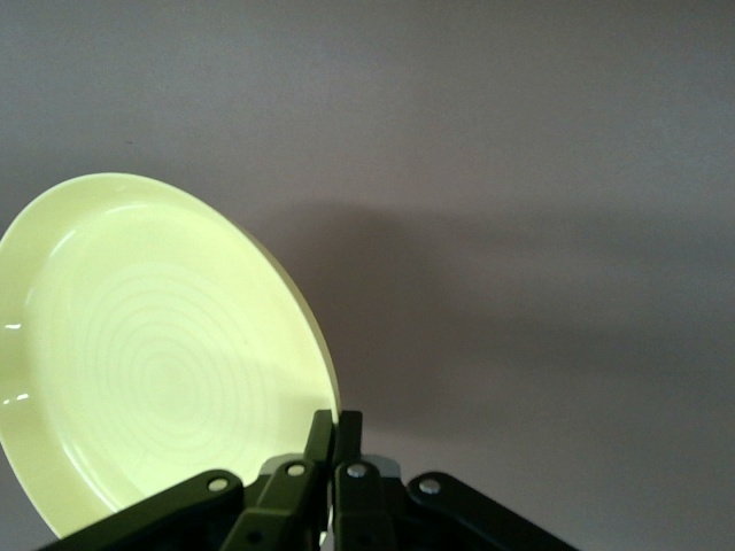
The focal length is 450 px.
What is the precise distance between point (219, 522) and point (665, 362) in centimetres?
36.2

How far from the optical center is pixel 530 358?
1.181ft

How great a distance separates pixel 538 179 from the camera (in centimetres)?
32.1

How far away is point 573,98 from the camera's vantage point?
0.304 m

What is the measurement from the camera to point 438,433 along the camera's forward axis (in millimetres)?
389

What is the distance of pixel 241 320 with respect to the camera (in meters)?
0.186

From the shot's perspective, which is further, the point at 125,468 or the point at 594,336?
the point at 594,336

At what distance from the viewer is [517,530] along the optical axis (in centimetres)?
9.4

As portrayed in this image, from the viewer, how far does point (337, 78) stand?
31.8 centimetres

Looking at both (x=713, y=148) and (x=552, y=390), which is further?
(x=552, y=390)

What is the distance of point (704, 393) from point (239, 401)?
1.185ft

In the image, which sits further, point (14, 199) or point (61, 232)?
point (14, 199)

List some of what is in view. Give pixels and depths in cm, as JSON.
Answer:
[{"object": "yellow plate", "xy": [151, 357], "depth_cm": 20.5}]

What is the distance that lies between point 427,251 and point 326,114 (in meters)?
0.128

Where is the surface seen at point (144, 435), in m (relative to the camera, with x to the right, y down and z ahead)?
(-0.110, 0.077, 0.215)

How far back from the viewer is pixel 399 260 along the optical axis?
35.0 centimetres

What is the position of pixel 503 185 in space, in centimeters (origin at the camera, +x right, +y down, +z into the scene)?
(9.8, -6.7, 32.5)

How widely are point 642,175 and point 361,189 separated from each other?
20.1 cm
